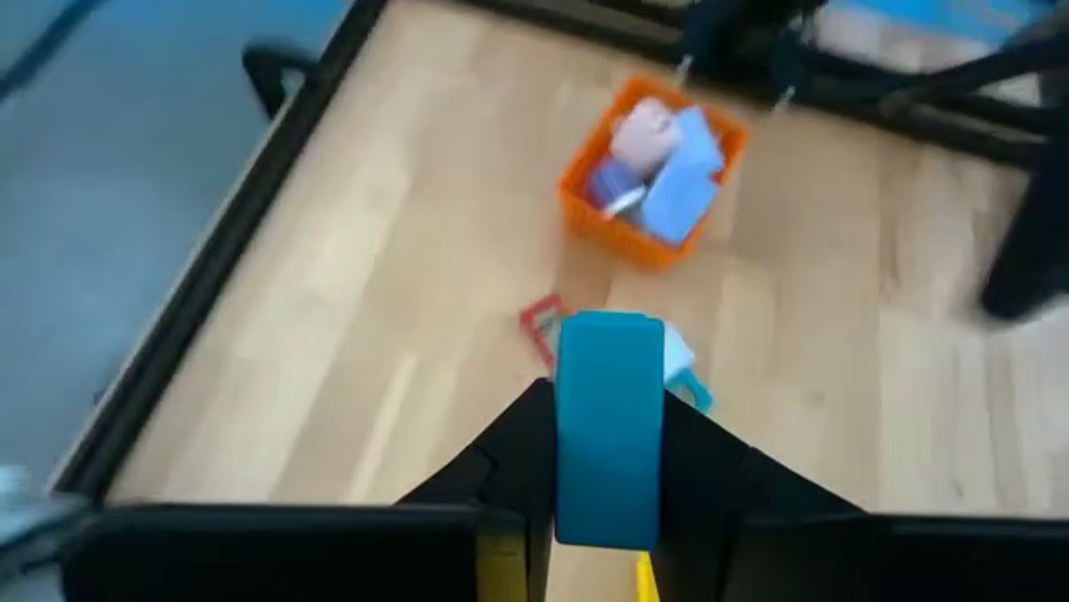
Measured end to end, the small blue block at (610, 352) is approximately 0.03 m.
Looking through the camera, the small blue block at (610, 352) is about 0.08 m away.
